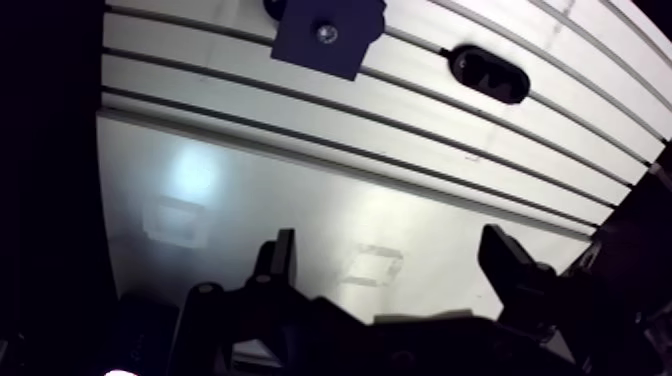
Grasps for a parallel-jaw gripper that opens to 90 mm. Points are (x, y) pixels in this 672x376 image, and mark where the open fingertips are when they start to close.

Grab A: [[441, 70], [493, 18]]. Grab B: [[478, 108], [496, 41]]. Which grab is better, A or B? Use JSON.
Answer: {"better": "B", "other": "slips"}

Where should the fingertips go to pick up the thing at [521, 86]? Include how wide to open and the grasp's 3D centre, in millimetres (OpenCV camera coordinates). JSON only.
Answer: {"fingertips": [[482, 99], [503, 53]], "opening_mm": 59, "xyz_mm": [185, -124, 373]}

